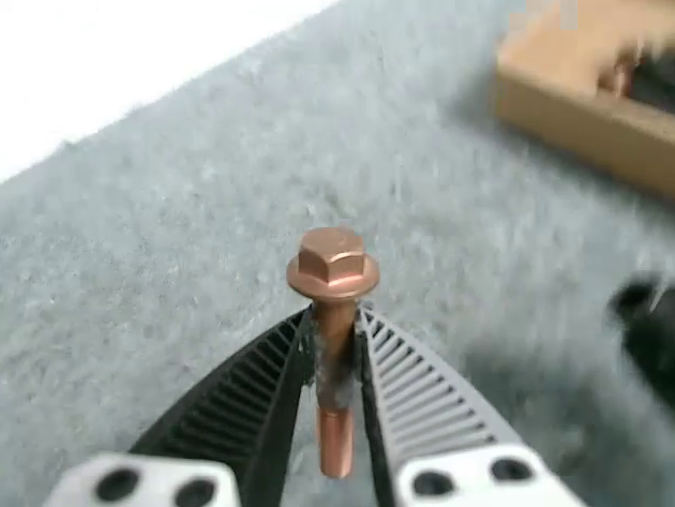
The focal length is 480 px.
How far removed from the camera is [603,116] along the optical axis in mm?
245

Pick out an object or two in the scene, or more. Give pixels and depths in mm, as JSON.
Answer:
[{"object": "bolt", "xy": [333, 277], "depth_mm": 111}]

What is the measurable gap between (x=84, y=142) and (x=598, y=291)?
1.254 feet

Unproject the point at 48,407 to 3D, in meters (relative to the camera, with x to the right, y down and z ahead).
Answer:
(-0.156, 0.083, 0.262)

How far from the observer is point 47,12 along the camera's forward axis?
1.054 ft

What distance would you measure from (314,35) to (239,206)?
0.18 meters

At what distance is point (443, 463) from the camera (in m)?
0.07

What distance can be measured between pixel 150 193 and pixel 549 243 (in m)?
0.26

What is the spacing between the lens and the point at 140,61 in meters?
0.37

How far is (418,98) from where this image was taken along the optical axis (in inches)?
13.16

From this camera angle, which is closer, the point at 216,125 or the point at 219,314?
the point at 219,314

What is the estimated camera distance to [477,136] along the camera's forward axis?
30.1 cm

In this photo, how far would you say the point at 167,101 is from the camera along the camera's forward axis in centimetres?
40.2

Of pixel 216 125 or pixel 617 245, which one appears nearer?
pixel 617 245

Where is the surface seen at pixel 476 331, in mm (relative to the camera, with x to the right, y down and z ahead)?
(67, 38, 232)

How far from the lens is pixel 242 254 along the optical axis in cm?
29.3

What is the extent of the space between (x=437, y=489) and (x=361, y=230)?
0.697ft
